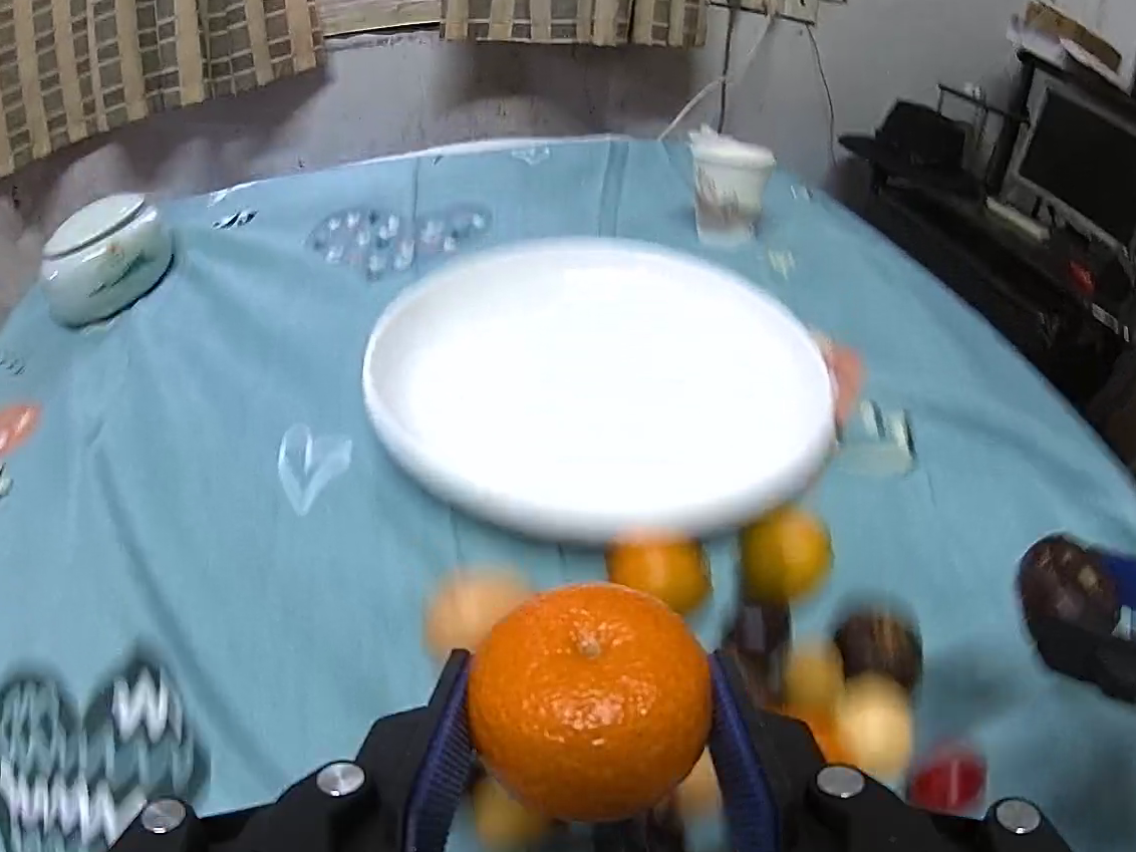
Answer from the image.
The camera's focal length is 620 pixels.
the orange mandarin at column 588, row 712 broader than 2cm Answer: Yes.
Distance of the pale lidded jar at column 106, row 255 from the lens? Answer: 37.2cm.
Which is the far one, the empty white plate at column 598, row 380 or the white cup at column 729, row 185? Answer: The white cup.
Could you estimate how far the light blue patterned cloth at column 136, row 492 is from the camera? Answer: 28.0cm.
How far does the camera sit from the orange mandarin at column 588, row 712? Answer: 9.4cm.
